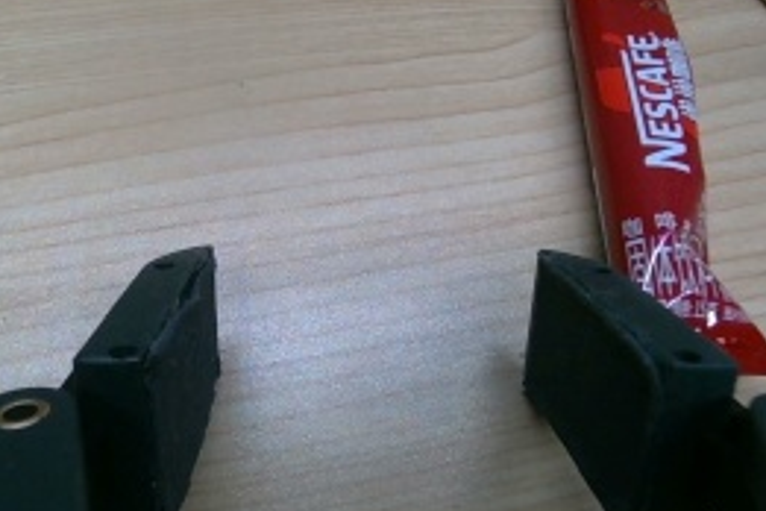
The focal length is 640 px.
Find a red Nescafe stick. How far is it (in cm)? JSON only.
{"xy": [635, 83], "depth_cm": 12.4}
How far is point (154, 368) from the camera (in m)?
0.07
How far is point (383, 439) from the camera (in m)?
0.10
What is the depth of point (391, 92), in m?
0.14
